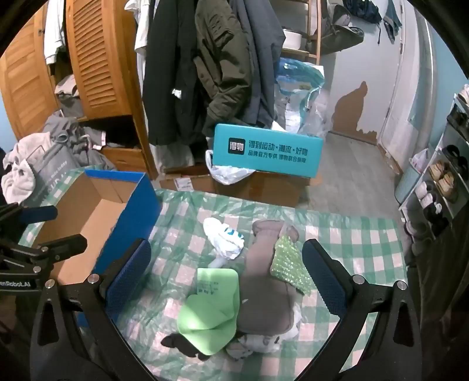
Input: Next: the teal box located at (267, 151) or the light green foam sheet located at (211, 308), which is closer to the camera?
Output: light green foam sheet
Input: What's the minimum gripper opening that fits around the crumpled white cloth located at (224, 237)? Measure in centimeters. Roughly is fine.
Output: 5
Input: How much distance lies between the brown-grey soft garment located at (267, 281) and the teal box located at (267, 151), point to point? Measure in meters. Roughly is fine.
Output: 0.39
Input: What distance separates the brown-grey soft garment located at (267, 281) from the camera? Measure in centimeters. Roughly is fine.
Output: 26
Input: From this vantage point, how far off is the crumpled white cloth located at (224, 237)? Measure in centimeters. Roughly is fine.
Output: 32
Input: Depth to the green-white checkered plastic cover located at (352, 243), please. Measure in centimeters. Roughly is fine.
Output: 33
